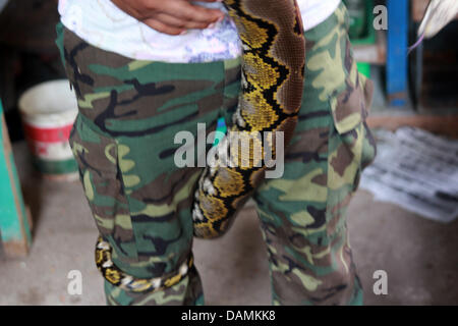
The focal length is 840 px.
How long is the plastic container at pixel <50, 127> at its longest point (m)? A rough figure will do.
0.33 m
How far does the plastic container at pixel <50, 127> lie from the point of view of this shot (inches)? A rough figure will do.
109 in
